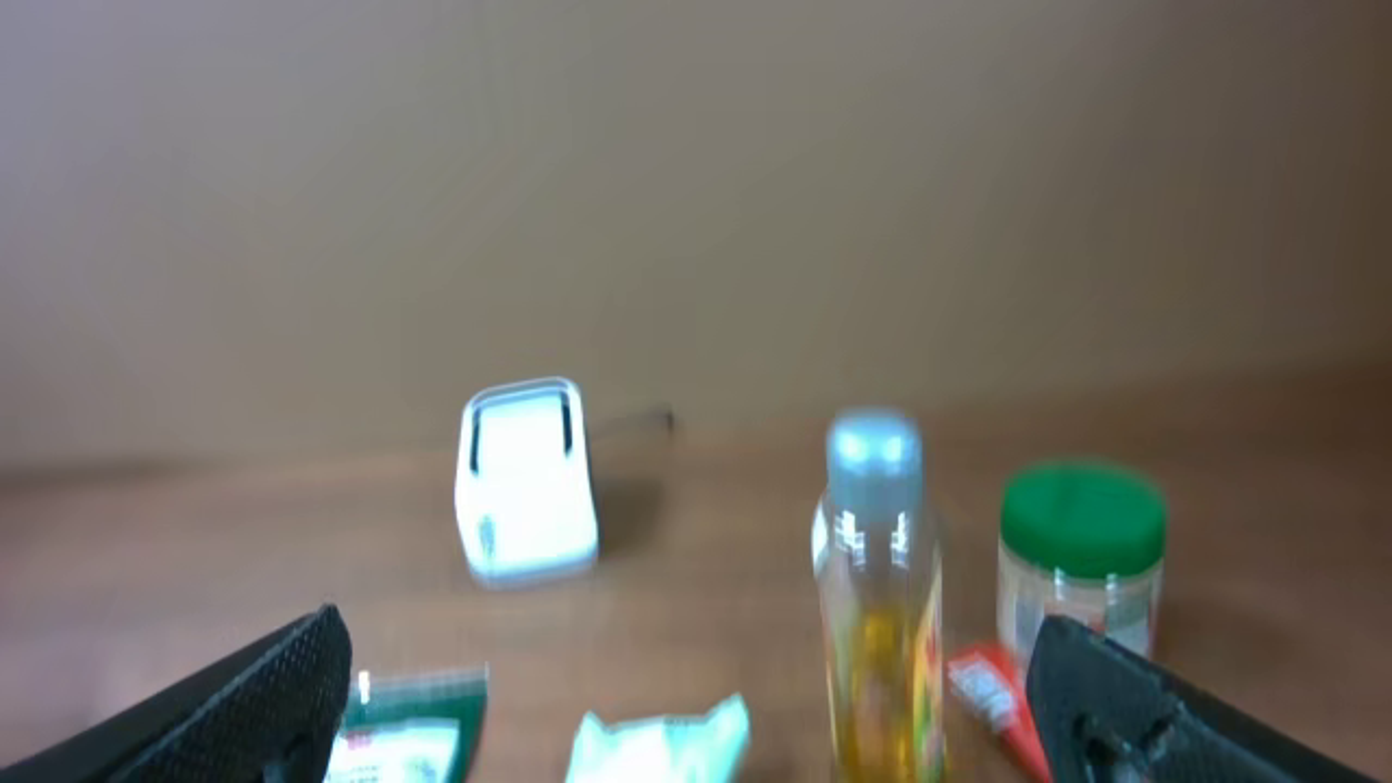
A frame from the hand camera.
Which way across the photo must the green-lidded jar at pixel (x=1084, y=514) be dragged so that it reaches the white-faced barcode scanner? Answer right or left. left
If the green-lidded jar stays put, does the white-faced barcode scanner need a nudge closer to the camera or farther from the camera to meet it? closer
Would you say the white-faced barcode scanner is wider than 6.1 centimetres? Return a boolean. True
